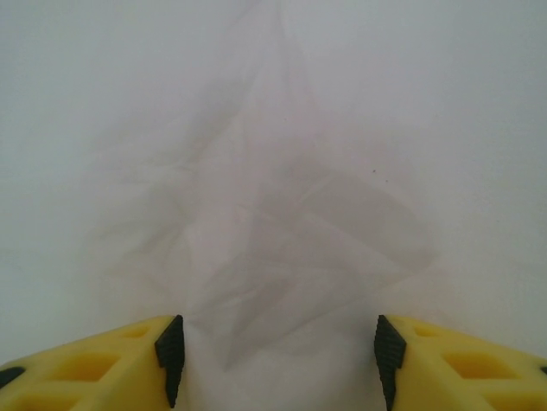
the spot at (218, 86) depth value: 10 centimetres.
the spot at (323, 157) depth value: 9 centimetres.
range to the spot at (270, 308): 9 centimetres.
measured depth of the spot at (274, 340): 9 centimetres.
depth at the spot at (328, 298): 9 centimetres.
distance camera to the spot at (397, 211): 9 centimetres.
